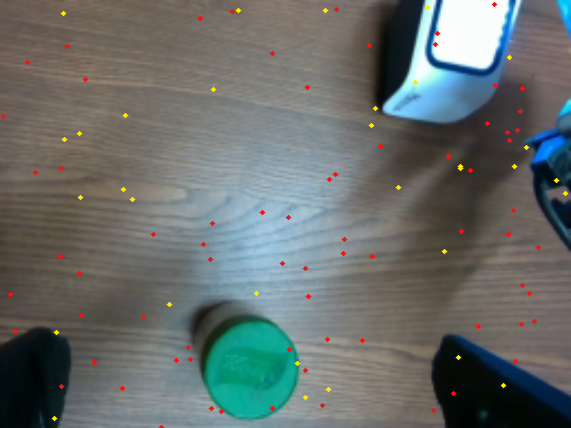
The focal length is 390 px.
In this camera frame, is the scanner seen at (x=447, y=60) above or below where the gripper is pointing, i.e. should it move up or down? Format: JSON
{"result": "up"}
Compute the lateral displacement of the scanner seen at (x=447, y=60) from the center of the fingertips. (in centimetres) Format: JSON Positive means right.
{"right_cm": 17}
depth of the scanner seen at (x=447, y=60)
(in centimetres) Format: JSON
{"result_cm": 33}
